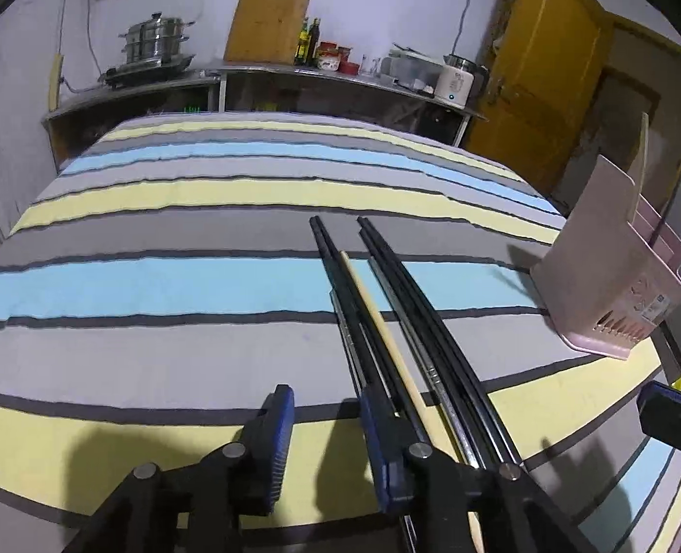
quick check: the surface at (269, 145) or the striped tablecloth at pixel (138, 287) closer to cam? striped tablecloth at pixel (138, 287)
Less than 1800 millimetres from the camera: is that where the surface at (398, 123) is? yes
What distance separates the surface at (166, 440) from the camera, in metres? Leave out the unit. 0.094
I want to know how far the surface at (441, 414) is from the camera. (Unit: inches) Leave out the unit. 5.1
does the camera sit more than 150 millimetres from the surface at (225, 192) yes
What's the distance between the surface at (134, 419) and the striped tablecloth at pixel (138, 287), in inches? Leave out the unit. 3.1
